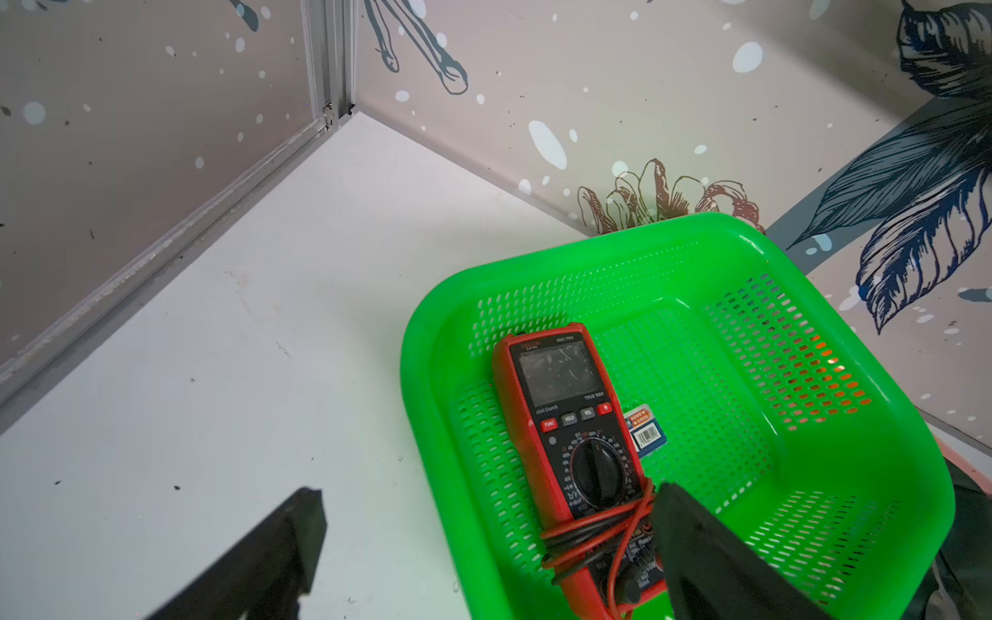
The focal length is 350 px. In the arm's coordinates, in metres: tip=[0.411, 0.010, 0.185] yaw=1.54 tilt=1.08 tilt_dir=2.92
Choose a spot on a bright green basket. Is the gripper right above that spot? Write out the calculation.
Bright green basket: pixel (724, 375)
Going straight down, the gripper lands at: (406, 527)
Gap right in the picture: about 0.312 m
Gap up in the picture: about 0.130 m
Picture right, in the arm's axes = (cos(yaw), sin(yaw)) = (cos(1.54), sin(1.54)) = (0.031, 1.000)
Picture up, in the arm's axes = (-sin(yaw), cos(yaw)) = (-1.000, 0.031)
Move = gap right * picture right + gap up * picture up = 0.312 * (0.031, 1.000) + 0.130 * (-1.000, 0.031) = (-0.120, 0.316) m
New position = tip + move = (0.411, 0.010) + (-0.120, 0.316) = (0.291, 0.326) m
Distance to move = sqrt((-0.120)^2 + 0.316^2) = 0.338 m
Lined up (within 0.02 m)? 0.338 >= 0.02, so no
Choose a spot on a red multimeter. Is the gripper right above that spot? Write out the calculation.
Red multimeter: pixel (564, 419)
Going straight down, the gripper lands at: (406, 527)
Gap right in the picture: about 0.093 m
Gap up in the picture: about 0.059 m
Picture right, in the arm's axes = (cos(yaw), sin(yaw)) = (cos(1.54), sin(1.54)) = (0.031, 1.000)
Picture up, in the arm's axes = (-sin(yaw), cos(yaw)) = (-1.000, 0.031)
Move = gap right * picture right + gap up * picture up = 0.093 * (0.031, 1.000) + 0.059 * (-1.000, 0.031) = (-0.056, 0.095) m
New position = tip + move = (0.411, 0.010) + (-0.056, 0.095) = (0.355, 0.105) m
Distance to move = sqrt((-0.056)^2 + 0.095^2) = 0.110 m
Lined up (within 0.02 m)? 0.110 >= 0.02, so no
